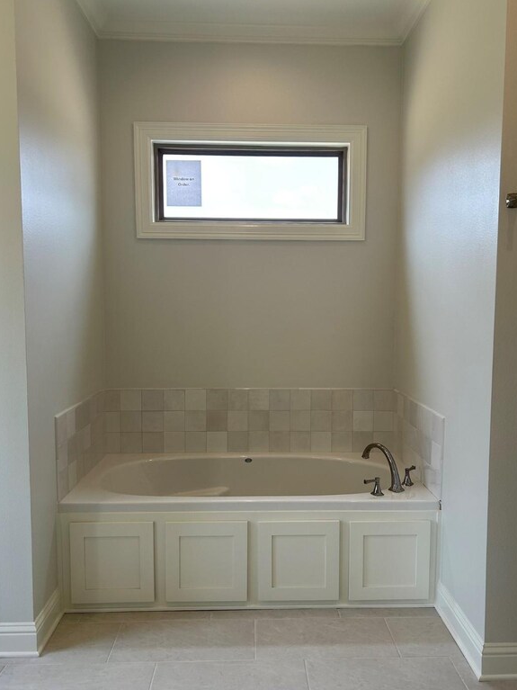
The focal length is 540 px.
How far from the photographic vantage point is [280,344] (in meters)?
3.20

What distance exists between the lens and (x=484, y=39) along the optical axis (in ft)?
6.59

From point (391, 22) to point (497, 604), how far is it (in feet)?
9.37

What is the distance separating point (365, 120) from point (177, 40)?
1.12m

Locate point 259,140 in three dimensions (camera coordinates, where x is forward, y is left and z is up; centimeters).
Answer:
(308, -1, 115)

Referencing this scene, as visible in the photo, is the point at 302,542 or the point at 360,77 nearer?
the point at 302,542

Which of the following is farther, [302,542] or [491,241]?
[302,542]

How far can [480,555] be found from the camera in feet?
6.56

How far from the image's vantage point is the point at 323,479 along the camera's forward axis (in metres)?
3.14

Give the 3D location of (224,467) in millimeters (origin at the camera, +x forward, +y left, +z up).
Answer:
(3168, 199, -714)

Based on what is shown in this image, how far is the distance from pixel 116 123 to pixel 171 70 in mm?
421

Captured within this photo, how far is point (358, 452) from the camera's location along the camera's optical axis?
10.6ft

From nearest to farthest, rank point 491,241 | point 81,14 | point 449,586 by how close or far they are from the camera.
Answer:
point 491,241 → point 449,586 → point 81,14

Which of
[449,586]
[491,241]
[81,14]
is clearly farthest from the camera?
[81,14]

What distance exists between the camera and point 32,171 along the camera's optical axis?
2.15m

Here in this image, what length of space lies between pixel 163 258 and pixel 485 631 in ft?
7.81

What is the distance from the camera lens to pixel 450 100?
234 centimetres

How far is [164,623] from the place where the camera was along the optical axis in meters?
2.36

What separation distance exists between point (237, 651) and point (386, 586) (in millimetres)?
740

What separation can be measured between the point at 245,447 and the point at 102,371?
943 millimetres

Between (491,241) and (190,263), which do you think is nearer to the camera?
(491,241)

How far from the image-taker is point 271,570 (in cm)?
244

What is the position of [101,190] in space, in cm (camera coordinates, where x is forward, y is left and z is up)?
(308, 88, 87)
